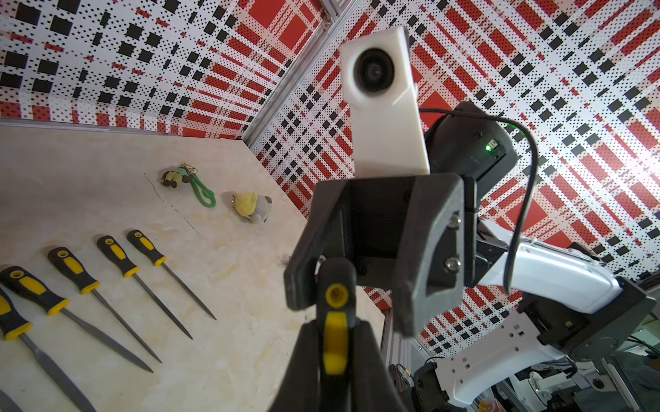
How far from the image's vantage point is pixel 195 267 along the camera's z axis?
389 millimetres

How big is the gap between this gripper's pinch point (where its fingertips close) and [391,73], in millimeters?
126

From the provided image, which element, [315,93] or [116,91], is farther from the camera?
[315,93]

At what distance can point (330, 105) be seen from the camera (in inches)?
29.06

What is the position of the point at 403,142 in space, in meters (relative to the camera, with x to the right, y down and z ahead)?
(0.042, -0.034, 0.140)

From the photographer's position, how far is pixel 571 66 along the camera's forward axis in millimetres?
547

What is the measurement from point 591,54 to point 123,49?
968mm

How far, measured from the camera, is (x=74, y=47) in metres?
0.35

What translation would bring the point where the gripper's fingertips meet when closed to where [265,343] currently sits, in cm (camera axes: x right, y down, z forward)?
(-11.7, 17.2, 29.9)

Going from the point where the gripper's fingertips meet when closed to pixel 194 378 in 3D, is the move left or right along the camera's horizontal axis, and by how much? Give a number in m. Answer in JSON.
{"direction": "left", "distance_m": 0.178}

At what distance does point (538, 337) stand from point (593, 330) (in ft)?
0.20

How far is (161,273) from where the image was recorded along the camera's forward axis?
34.6 cm

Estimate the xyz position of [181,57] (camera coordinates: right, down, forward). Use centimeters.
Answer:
(-31.1, -28.1, 47.3)

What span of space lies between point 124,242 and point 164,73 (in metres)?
0.34

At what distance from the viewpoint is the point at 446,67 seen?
24.66 inches

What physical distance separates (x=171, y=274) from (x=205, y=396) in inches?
6.43

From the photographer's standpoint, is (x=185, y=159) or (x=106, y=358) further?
(x=185, y=159)

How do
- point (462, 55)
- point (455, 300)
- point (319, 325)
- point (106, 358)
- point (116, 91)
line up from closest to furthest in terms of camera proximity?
point (319, 325), point (455, 300), point (106, 358), point (116, 91), point (462, 55)

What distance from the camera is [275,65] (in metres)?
0.67

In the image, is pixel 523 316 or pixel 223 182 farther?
pixel 223 182

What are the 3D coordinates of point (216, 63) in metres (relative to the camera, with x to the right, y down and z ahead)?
(-0.272, -0.305, 0.538)

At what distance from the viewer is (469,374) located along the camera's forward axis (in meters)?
0.39

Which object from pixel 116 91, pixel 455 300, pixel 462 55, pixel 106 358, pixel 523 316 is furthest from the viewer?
pixel 462 55

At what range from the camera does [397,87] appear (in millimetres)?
129

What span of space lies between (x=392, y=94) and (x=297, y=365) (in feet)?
0.42

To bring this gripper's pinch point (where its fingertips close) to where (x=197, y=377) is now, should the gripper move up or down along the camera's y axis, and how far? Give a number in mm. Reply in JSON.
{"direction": "down", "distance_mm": 161}

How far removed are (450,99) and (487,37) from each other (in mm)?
154
